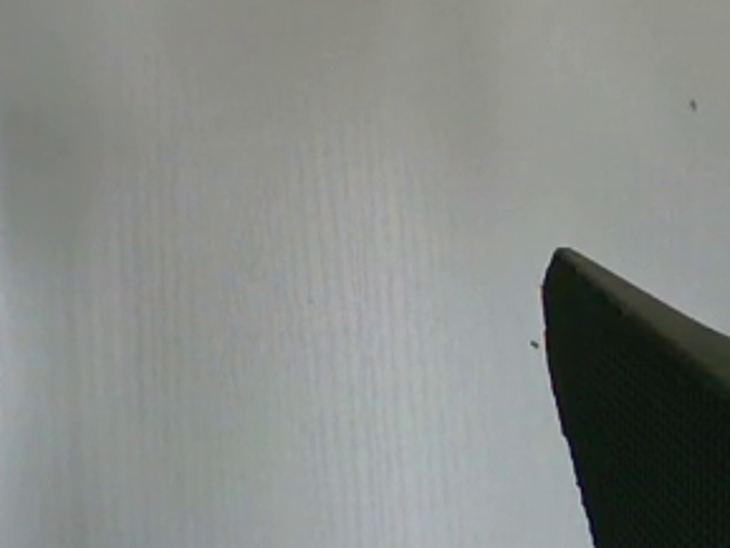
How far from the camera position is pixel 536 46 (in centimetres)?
31.5

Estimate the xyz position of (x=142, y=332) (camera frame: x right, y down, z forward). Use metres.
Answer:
(-0.066, 0.017, 0.293)

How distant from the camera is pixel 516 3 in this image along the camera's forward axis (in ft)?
1.018

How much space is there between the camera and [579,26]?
318 mm

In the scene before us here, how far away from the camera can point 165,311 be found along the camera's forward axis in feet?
0.966

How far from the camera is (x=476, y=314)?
325 mm

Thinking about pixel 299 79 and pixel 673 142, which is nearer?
pixel 299 79

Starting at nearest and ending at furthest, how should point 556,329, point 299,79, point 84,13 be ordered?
1. point 556,329
2. point 84,13
3. point 299,79

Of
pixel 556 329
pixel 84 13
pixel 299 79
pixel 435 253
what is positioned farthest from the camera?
pixel 435 253

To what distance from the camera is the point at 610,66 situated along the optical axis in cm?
32.4

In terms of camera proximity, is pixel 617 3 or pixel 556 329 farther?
pixel 617 3

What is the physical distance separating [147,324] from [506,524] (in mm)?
136

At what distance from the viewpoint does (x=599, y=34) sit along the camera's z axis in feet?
1.053

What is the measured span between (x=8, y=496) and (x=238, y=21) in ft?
0.509

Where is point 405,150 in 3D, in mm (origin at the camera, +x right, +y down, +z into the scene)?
(12, -39, 308)

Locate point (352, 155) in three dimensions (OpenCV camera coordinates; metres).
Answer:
(-0.004, -0.036, 0.303)

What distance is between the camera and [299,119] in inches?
11.66

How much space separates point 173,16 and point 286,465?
142mm

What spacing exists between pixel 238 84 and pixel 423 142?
0.061 m

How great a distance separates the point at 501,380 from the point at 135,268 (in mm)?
124

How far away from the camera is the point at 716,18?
0.332 meters

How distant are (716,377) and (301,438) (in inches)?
8.81
